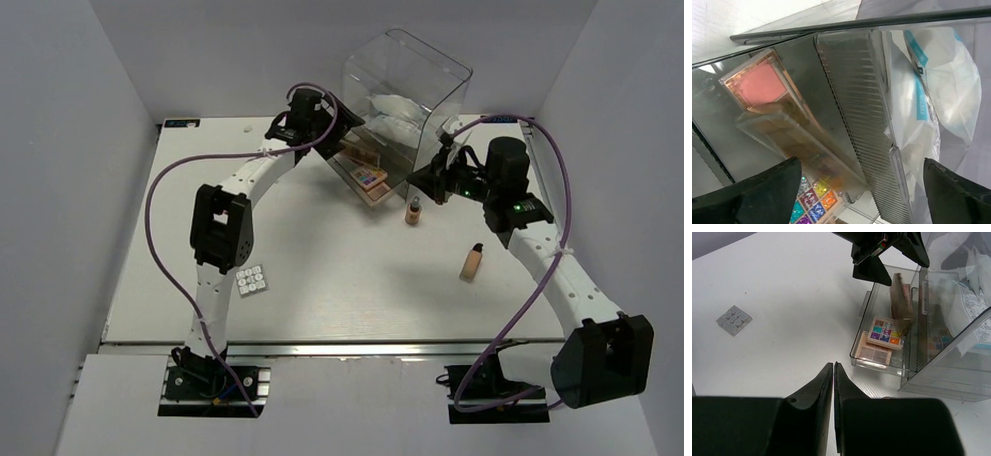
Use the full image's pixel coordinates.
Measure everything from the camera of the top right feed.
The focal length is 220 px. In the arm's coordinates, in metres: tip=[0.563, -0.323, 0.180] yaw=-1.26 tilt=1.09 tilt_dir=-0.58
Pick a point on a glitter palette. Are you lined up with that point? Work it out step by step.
Glitter palette: pixel (812, 205)
Spot straight below the gripper: (792, 144)
Error right in the picture: about 0.024 m
Error up in the picture: about -0.077 m
Picture right, in the arm's axes = (cos(yaw), sin(yaw)) = (cos(-1.26), sin(-1.26)) = (0.306, -0.952)
Picture up, in the arm's axes = (-sin(yaw), cos(yaw)) = (0.952, 0.306)
Move = error right * picture right + error up * picture up = 0.024 * (0.306, -0.952) + (-0.077) * (0.952, 0.306) = (-0.066, -0.046) m
Target = tip + move = (0.563, -0.323) + (-0.066, -0.046) = (0.497, -0.369) m
Distance to move = sqrt((-0.066)^2 + (-0.046)^2) = 0.080 m
Lined up (within 0.02 m)? 0.080 >= 0.02, so no
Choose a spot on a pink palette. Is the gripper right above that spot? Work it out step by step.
Pink palette: pixel (759, 84)
Spot straight below the gripper: (792, 144)
Error right in the picture: about -0.012 m
Error up in the picture: about 0.050 m
Picture right, in the arm's axes = (cos(yaw), sin(yaw)) = (cos(-1.26), sin(-1.26)) = (0.306, -0.952)
Picture up, in the arm's axes = (-sin(yaw), cos(yaw)) = (0.952, 0.306)
Move = error right * picture right + error up * picture up = -0.012 * (0.306, -0.952) + 0.050 * (0.952, 0.306) = (0.044, 0.027) m
Target = tip + move = (0.563, -0.323) + (0.044, 0.027) = (0.607, -0.296) m
Distance to move = sqrt(0.044^2 + 0.027^2) = 0.052 m
Lined up (within 0.02 m)? 0.052 >= 0.02, so no
